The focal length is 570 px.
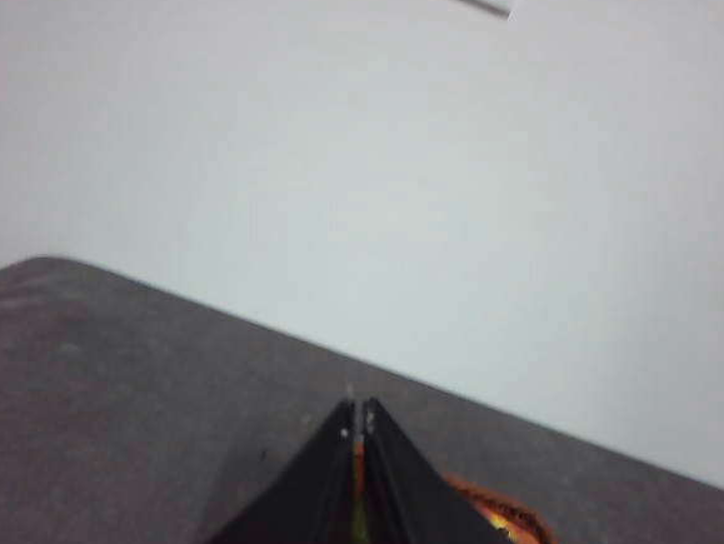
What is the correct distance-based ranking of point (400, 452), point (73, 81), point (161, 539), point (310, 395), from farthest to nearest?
point (73, 81)
point (310, 395)
point (161, 539)
point (400, 452)

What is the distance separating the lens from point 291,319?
77.0cm

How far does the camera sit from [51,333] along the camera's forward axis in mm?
568

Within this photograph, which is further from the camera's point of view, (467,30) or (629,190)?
(629,190)

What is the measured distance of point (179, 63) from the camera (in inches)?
26.93

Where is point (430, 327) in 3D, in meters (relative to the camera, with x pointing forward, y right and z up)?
(0.767, 0.093, -0.075)

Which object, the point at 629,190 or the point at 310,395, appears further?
the point at 629,190

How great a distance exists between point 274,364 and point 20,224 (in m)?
0.38

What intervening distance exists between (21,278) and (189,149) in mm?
243

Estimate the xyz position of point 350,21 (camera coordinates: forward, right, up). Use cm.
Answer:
(66.6, -1.3, 29.0)

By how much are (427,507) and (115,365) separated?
0.54 m

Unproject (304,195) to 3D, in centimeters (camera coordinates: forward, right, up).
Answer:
(72.1, -7.3, 9.7)

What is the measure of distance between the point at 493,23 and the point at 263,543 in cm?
68.9

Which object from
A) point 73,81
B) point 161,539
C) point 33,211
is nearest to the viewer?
point 161,539

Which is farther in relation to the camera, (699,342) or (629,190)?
(699,342)

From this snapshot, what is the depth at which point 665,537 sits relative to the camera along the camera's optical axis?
2.096ft

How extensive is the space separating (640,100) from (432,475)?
0.71 meters

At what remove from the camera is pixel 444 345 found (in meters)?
0.78

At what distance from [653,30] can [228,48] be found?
1.613ft

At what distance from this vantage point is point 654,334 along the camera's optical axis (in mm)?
759

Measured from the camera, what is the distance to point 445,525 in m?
0.08

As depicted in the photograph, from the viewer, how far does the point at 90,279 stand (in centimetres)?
72.2

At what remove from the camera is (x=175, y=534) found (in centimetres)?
38.7
